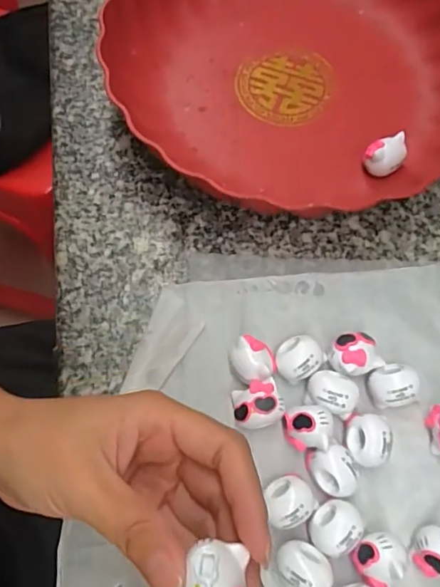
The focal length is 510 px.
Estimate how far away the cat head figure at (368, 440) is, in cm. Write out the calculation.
Opposite edges: (368, 413), (368, 468)
Physical span: about 2.7 cm
Span in pixels = 468 - 413 = 55 px
Depth = focal length * physical span / span in pixels = 510 * 2.7 / 55 = 25.0 cm
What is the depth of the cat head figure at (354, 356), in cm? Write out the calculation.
Opposite edges: (329, 360), (384, 360)
Physical span: about 2.9 cm
Span in pixels = 384 - 329 = 55 px
Depth = focal length * physical span / span in pixels = 510 * 2.9 / 55 = 26.9 cm
